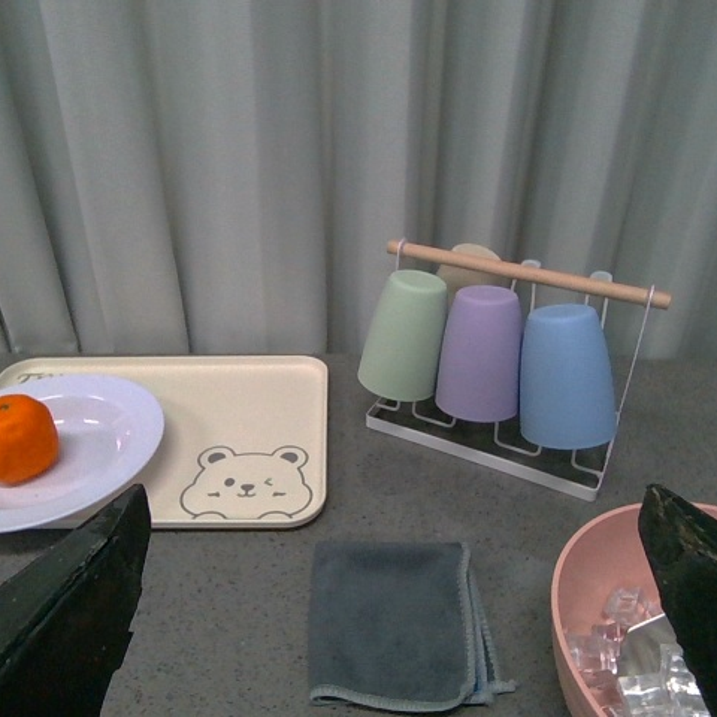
To face the grey cloth near 395,619 head-on, the hand should translate 3.3 centimeters right and 28.6 centimeters down.
To be level with the grey cloth near 395,619, the gripper must still advance 19.1 centimeters.
